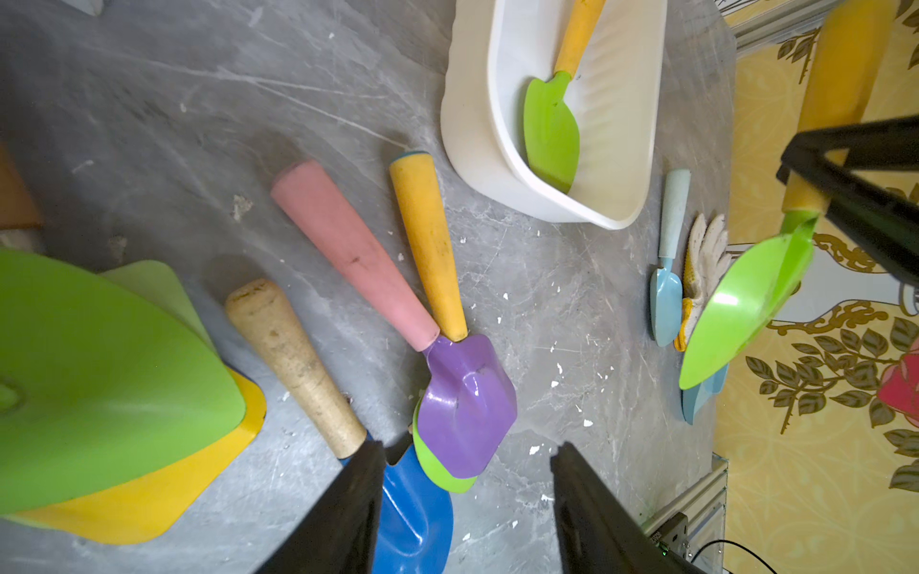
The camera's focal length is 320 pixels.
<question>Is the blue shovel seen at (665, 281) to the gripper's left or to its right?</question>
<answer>right</answer>
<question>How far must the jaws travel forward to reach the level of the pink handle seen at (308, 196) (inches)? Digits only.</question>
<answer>3.1</answer>
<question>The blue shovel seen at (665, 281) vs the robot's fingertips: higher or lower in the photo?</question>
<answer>higher</answer>
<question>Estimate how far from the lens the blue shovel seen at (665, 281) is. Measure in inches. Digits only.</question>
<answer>15.4</answer>
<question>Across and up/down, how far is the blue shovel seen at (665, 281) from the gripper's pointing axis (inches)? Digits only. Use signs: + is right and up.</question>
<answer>(9.9, -3.6)</answer>
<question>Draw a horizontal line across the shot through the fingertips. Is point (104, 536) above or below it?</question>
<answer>below</answer>
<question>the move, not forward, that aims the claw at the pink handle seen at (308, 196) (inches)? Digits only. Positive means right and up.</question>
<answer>(-2.6, 2.2)</answer>
